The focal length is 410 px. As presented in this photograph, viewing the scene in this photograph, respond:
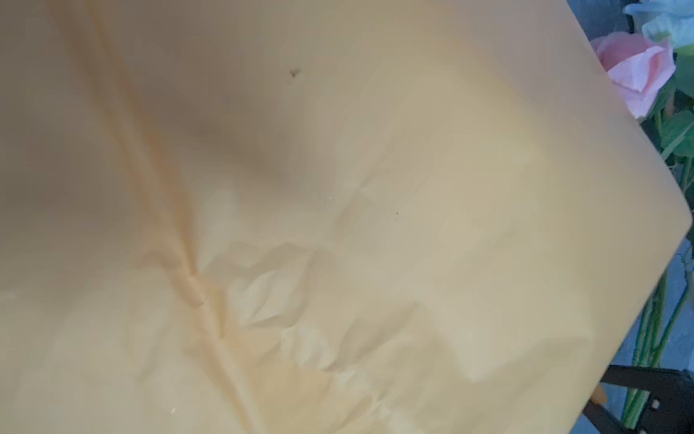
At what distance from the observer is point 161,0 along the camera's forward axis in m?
0.140

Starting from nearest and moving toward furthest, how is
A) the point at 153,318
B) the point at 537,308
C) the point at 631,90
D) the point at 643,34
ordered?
the point at 153,318, the point at 537,308, the point at 631,90, the point at 643,34

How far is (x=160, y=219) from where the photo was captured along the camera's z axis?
0.147m

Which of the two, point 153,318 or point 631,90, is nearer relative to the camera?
point 153,318

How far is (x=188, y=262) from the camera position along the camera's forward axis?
155 millimetres

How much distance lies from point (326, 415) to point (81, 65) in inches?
6.38

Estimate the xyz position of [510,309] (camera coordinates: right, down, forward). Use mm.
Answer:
(84, 45, 215)

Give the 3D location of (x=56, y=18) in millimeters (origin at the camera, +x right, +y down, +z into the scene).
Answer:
(-89, -57, 123)

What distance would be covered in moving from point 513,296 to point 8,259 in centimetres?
21.5

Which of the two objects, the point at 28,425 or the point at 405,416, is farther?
the point at 405,416

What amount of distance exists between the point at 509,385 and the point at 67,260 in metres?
0.217

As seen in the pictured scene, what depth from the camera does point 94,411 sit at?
140 mm

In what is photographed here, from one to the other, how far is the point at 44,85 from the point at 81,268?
5.5cm

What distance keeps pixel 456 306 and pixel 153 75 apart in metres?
0.156

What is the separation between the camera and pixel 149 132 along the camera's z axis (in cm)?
14.2

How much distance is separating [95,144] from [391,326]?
13.5cm

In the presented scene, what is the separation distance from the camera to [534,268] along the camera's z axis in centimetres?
22.0

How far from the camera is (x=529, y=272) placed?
218 millimetres

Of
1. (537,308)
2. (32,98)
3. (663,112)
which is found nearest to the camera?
(32,98)

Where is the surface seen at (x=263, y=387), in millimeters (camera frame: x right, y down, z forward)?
(-37, 70, 174)

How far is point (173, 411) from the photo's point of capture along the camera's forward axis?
0.157 m

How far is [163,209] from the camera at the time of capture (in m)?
0.147

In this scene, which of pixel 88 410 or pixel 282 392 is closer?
pixel 88 410
